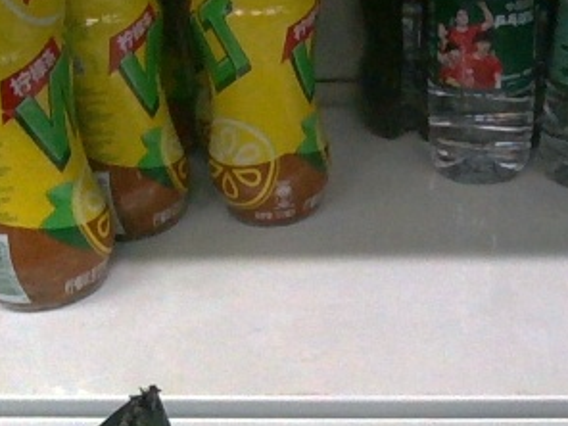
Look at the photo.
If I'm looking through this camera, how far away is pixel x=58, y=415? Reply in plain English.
I'd say 0.327 m.

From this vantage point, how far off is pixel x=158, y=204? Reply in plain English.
The camera is 0.426 m from pixel x=158, y=204.

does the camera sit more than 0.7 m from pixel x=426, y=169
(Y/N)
N

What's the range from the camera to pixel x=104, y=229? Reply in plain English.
Looks like 0.383 m.

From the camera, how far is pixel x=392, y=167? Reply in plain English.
The camera is 0.495 m from pixel x=392, y=167.

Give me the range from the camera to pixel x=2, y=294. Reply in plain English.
0.374 m.

